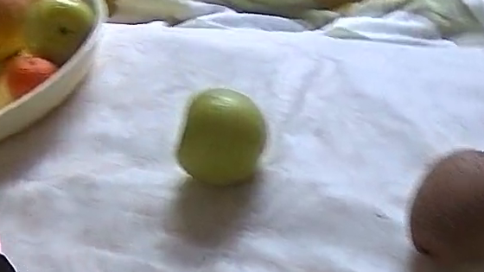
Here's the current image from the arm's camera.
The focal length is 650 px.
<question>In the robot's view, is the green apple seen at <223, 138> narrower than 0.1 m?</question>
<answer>yes</answer>
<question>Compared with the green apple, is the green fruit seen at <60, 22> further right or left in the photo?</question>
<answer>left</answer>
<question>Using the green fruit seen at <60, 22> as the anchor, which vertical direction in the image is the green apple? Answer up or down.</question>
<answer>down</answer>
